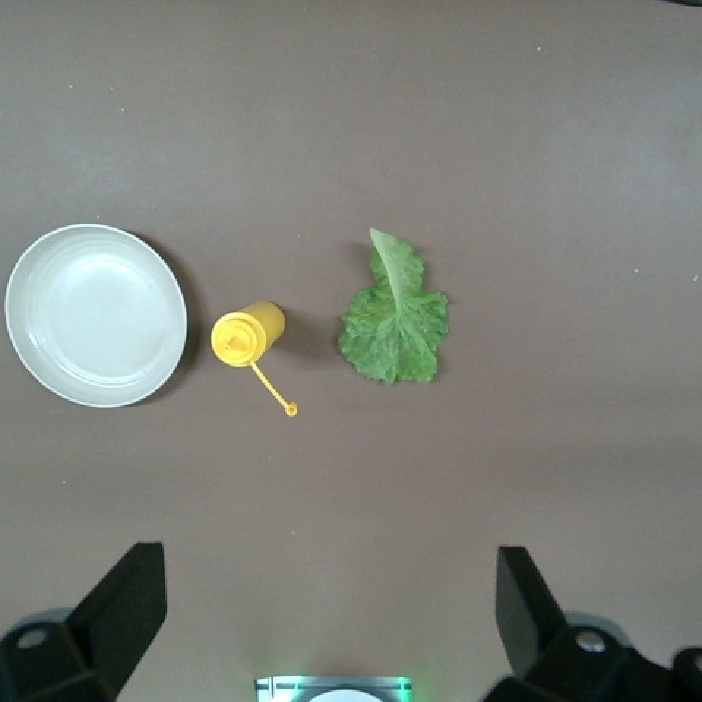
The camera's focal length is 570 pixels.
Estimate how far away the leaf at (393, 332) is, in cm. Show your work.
True size ≈ 14.1 cm
Edges: (379, 379), (417, 254)
Size in the image = √((417 − 379)² + (379 − 254)²) = 131 px
Distance from the camera = focal length × true size / size in the image = 570 × 14.1 / 131 = 61.4 cm
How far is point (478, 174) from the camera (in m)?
0.593
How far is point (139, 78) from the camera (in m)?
0.583
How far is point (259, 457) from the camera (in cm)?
65.8
